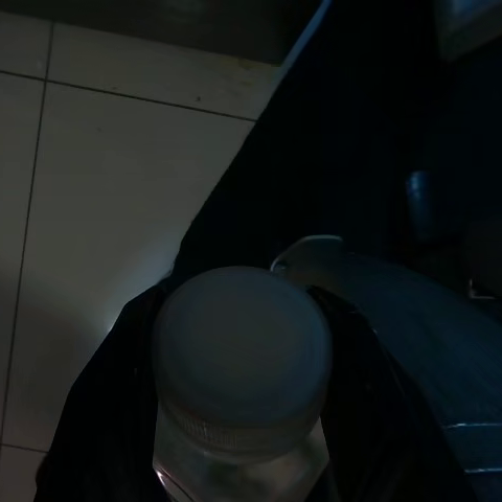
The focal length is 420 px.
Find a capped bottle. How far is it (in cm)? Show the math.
Pixel: (243, 357)
Edge pixels: (155, 384), (327, 384)
Apparent size = 327 − 155 = 172 px
Actual size ≈ 3.3 cm
Depth = focal length × actual size ÷ apparent size = 420 × 3.3 ÷ 172 = 8.1 cm
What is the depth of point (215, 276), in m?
0.09
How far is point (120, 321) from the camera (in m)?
0.09
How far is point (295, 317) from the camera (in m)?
0.09
